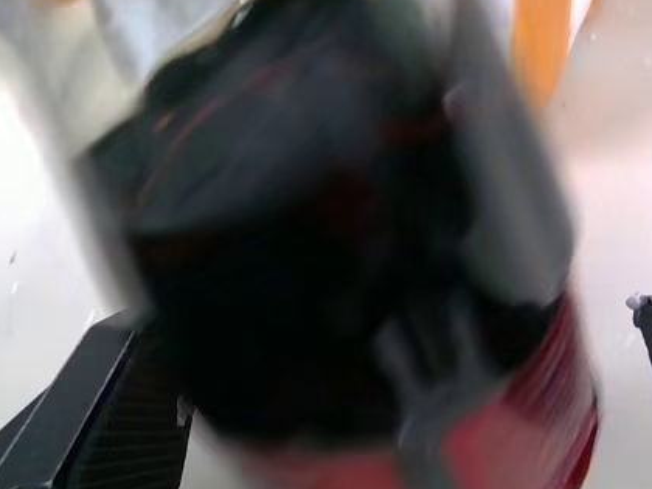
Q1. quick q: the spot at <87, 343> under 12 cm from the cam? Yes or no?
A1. Yes

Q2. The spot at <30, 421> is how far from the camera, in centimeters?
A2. Approx. 6.4 cm

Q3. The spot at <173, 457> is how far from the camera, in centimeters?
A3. Approx. 7.7 cm

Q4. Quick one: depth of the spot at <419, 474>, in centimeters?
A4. Approx. 6.6 cm

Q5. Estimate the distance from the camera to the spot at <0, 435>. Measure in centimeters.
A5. Approx. 6.3 cm

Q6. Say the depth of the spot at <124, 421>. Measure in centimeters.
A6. Approx. 6.8 cm

